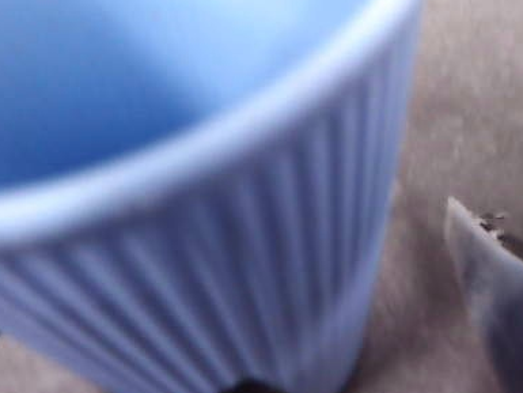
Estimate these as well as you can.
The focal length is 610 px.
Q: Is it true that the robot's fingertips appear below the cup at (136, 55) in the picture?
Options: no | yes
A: yes
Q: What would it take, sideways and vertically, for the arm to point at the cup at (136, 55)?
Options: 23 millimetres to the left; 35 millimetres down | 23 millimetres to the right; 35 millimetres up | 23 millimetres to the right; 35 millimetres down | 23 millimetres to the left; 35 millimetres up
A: 23 millimetres to the left; 35 millimetres up
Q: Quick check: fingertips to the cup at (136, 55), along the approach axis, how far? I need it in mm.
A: 13 millimetres
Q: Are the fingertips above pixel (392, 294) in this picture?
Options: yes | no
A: yes
